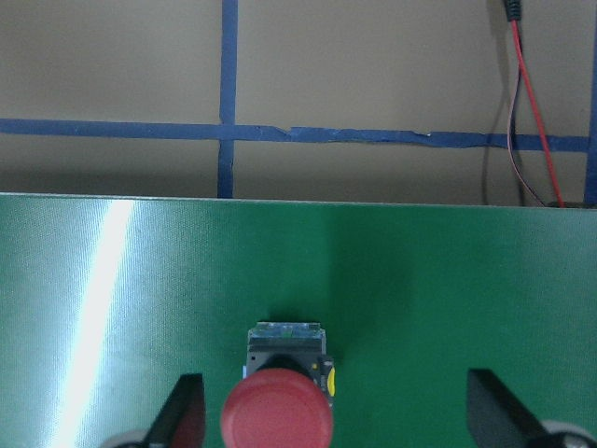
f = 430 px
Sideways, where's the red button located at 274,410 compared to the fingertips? 0.022m to the left, approximately.
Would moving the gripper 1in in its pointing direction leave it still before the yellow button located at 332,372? Yes.
